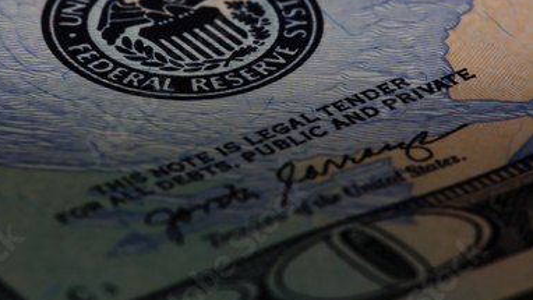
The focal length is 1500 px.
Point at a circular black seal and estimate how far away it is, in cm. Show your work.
Position in the image: (182, 24)
Edge pixels: (42, 21), (321, 24)
Span in pixels = sqrt((321 - 42)^2 + (24 - 21)^2) = 279 px
True span: about 1.7 cm
Distance = focal length * true span / span in pixels = 1500 * 1.7 / 279 = 9.1 cm
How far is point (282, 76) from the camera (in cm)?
8.9
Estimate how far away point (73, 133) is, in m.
0.085
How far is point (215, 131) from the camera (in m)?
0.086
